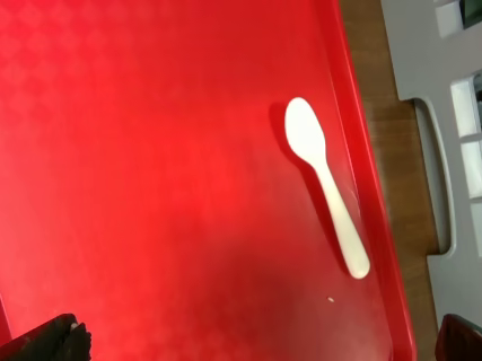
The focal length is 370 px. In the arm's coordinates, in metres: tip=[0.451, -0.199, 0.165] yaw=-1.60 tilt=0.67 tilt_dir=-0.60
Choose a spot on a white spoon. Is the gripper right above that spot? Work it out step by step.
White spoon: at (336, 205)
Going straight down, the gripper lands at: (162, 272)
Gap right in the picture ≈ 0.137 m
Gap up in the picture ≈ 0.051 m
Picture right, in the arm's axes = (cos(yaw), sin(yaw)) = (cos(-1.60), sin(-1.60)) = (-0.029, -1.000)
Picture up, in the arm's axes = (-sin(yaw), cos(yaw)) = (1.000, -0.029)
Move = gap right × picture right + gap up × picture up = 0.137 × (-0.029, -1.000) + 0.051 × (1.000, -0.029) = (0.047, -0.138) m
Goal = tip + move = (0.451, -0.199) + (0.047, -0.138) = (0.498, -0.337) m
Length of the move = √(0.047² + (-0.138)²) = 0.146 m
Lined up (within 0.02 m)? 0.146 ≥ 0.02, so no
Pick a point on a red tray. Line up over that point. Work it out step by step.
Red tray: at (70, 169)
Going straight down, the gripper lands at: (162, 272)
Gap right in the picture ≈ -0.061 m
Gap up in the picture ≈ 0.066 m
Picture right, in the arm's axes = (cos(yaw), sin(yaw)) = (cos(-1.60), sin(-1.60)) = (-0.029, -1.000)
Picture up, in the arm's axes = (-sin(yaw), cos(yaw)) = (1.000, -0.029)
Move = gap right × picture right + gap up × picture up = -0.061 × (-0.029, -1.000) + 0.066 × (1.000, -0.029) = (0.068, 0.059) m
Goal = tip + move = (0.451, -0.199) + (0.068, 0.059) = (0.519, -0.140) m
Length of the move = √(0.068² + 0.059²) = 0.090 m
Lined up already (within 0.02 m)? 0.090 ≥ 0.02, so no
